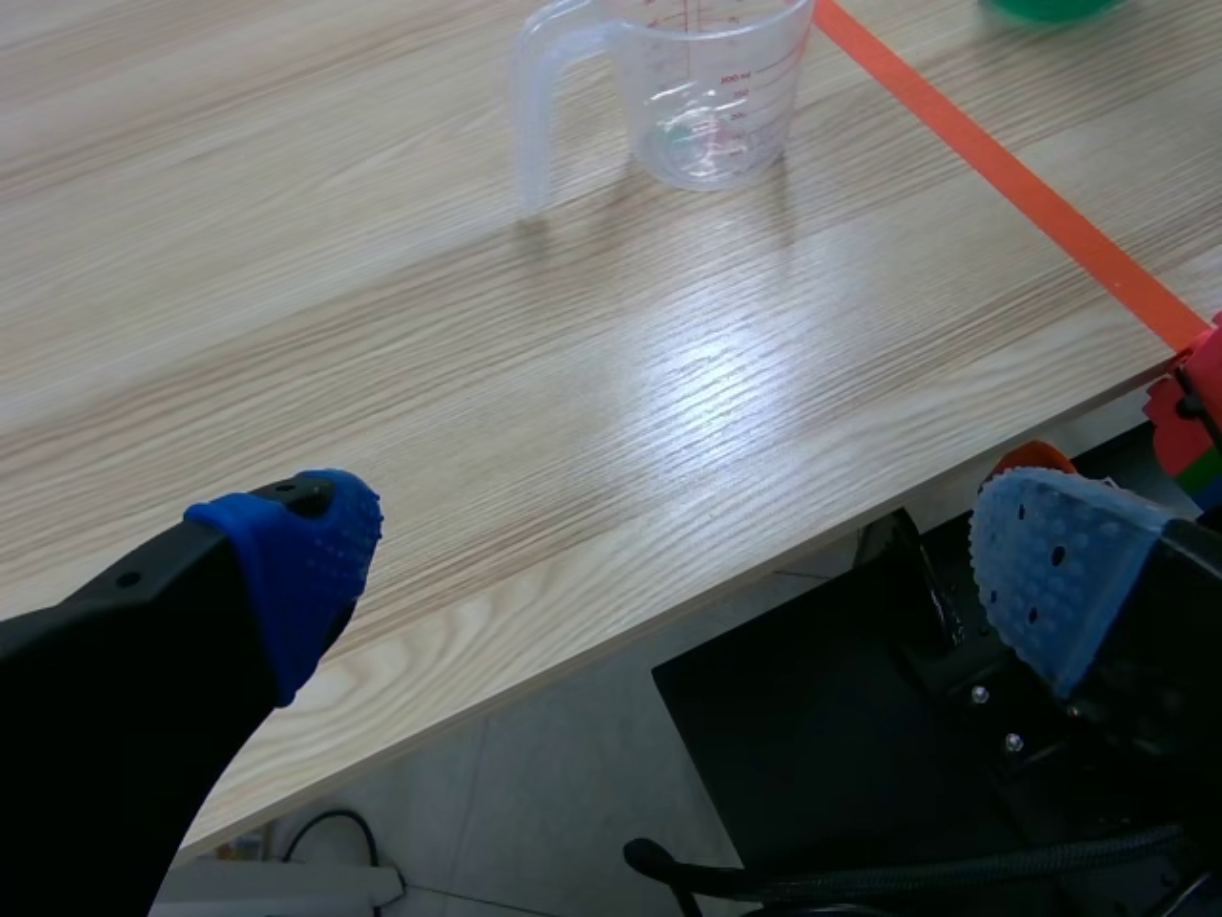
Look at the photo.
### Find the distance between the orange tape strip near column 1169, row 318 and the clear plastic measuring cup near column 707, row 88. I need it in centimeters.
about 20.6 centimetres

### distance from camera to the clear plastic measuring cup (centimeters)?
about 29.3 centimetres

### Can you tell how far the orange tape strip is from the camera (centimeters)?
about 29.8 centimetres

